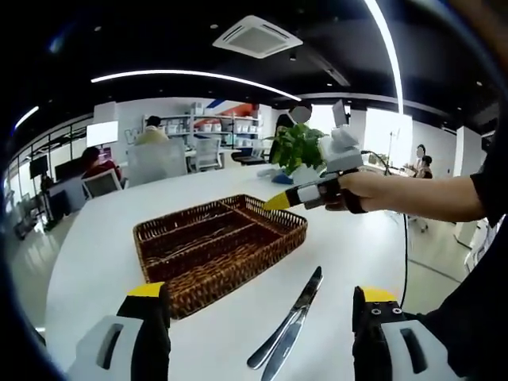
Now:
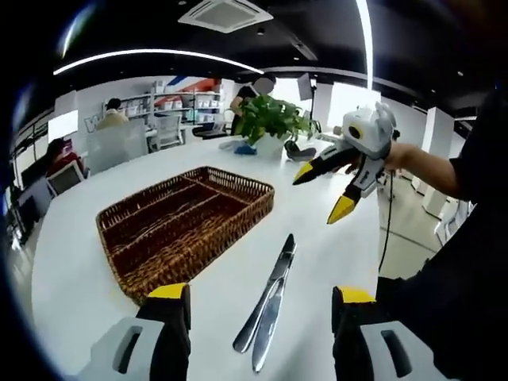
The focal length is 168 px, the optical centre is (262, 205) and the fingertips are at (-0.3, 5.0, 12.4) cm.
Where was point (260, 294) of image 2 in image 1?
[281, 320]
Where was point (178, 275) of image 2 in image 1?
[208, 293]
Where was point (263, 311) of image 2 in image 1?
[282, 335]
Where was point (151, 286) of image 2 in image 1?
[181, 299]
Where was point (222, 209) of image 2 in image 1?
[256, 238]
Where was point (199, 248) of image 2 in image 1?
[231, 271]
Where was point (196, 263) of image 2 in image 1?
[226, 285]
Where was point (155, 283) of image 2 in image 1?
[186, 297]
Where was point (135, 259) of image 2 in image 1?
[168, 272]
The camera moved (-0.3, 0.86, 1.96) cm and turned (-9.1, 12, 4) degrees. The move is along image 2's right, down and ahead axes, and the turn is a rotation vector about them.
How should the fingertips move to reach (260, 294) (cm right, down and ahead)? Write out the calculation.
Same point in image 1: (281, 320)
Lens distortion: too large to triangulate
Depth ≈ 20.1 cm
Right of the camera ≈ -0.3 cm
Down from the camera ≈ 11.9 cm
From the fingertips = (right, down, depth) − fingertips = (-0.3, 11.9, 20.1) − (-0.3, 5.0, 12.4) = (0.0, 6.9, 7.7) cm
Between the fingers? no
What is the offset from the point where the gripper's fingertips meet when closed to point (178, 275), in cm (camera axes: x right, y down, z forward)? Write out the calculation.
Same point in image 1: (208, 293)
Lens distortion: too large to triangulate
Depth ≈ 18.6 cm
Right of the camera ≈ -10.9 cm
Down from the camera ≈ 9.1 cm
From the fingertips = (right, down, depth) − fingertips = (-10.9, 9.1, 18.6) − (-0.3, 5.0, 12.4) = (-10.6, 4.1, 6.2) cm
Between the fingers? no
